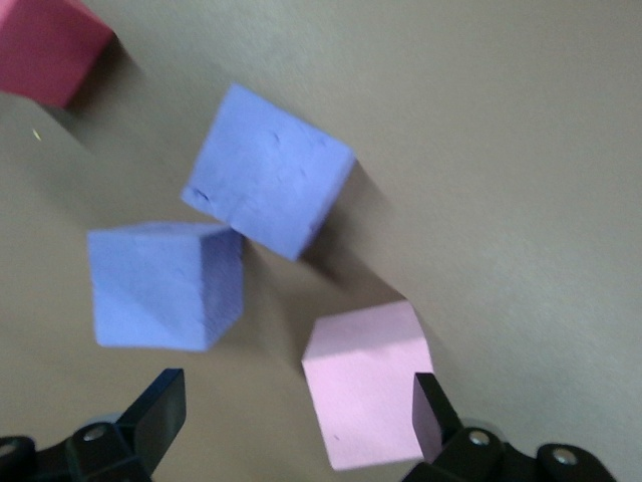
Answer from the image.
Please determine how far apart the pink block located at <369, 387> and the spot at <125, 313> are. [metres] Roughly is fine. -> About 0.13 metres
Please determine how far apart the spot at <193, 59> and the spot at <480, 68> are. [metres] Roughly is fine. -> About 0.17 metres
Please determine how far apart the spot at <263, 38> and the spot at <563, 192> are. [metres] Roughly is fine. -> About 0.19 metres
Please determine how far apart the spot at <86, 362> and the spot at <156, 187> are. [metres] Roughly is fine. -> About 0.14 metres
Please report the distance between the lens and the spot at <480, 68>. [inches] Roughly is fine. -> About 8 inches
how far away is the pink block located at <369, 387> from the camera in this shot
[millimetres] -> About 184 millimetres
